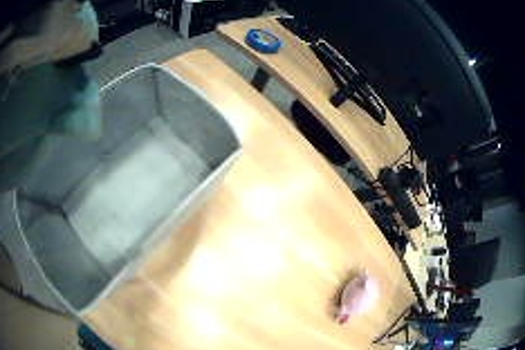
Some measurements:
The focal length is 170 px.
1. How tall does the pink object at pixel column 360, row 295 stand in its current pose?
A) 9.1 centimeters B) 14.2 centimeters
A)
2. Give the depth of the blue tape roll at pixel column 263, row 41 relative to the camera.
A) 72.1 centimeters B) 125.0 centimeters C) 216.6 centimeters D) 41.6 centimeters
D)
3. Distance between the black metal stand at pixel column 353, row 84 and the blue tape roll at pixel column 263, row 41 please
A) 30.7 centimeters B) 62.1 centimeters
A)
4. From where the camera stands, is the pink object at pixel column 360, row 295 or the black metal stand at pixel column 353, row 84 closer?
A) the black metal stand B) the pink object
B)
